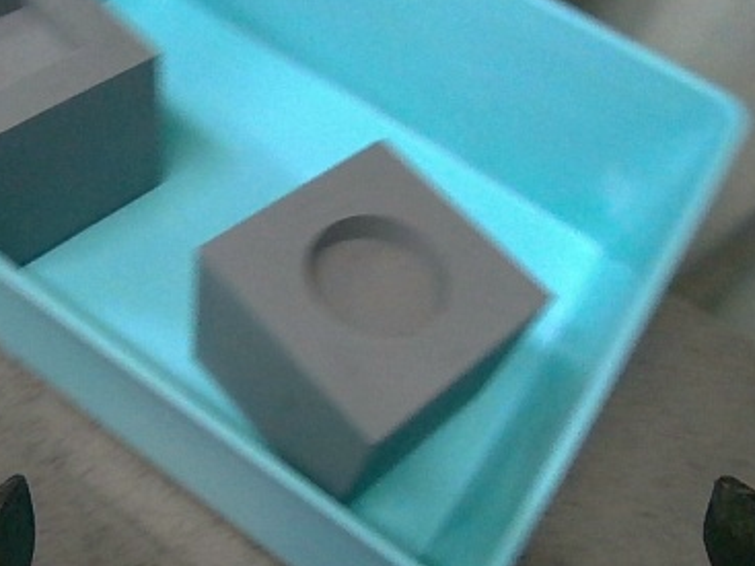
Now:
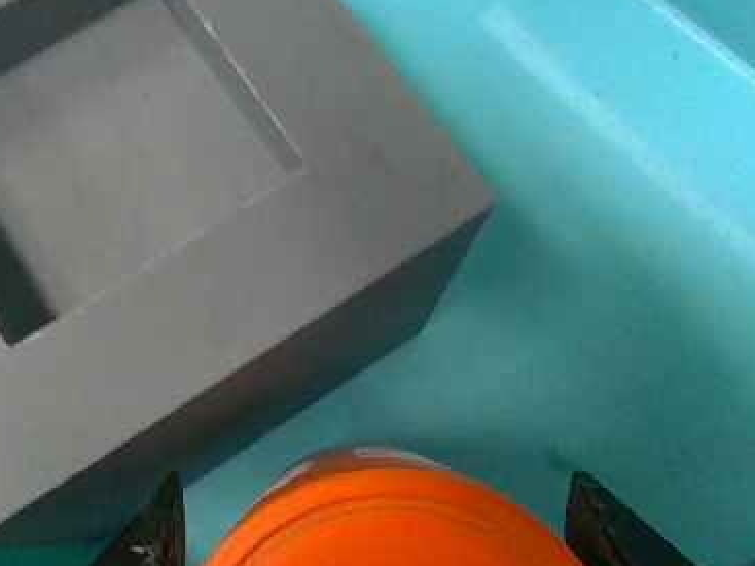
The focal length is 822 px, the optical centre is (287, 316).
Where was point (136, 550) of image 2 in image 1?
on the gripper
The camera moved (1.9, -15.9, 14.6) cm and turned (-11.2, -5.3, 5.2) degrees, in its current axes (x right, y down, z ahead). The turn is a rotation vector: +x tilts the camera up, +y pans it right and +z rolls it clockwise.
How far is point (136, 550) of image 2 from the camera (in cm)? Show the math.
Match in image 1: it moves with the camera, so can't triangulate
Depth by eye ~ 8.1 cm
